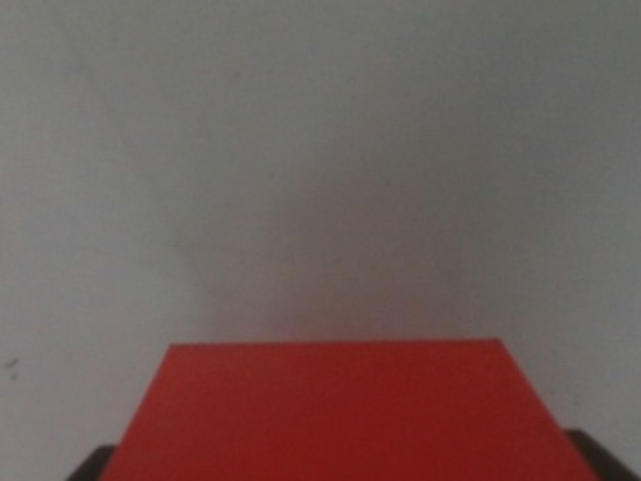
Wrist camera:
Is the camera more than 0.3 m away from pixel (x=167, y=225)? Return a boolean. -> False
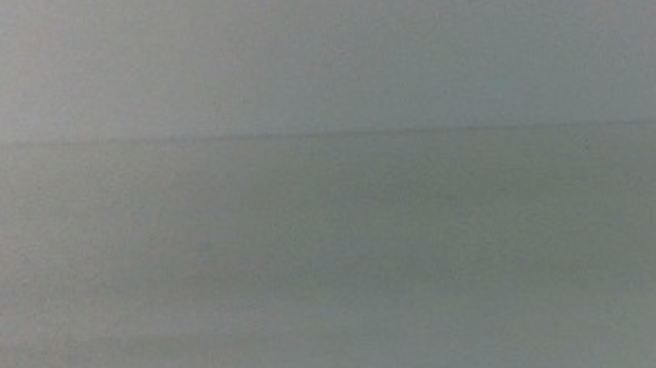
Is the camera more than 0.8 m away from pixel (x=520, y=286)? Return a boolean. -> False
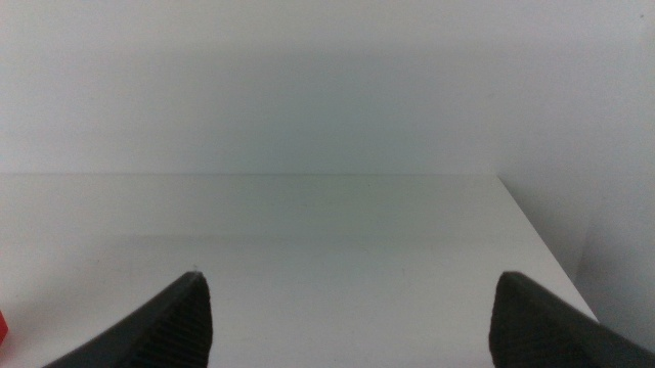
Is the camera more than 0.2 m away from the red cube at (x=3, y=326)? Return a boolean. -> True
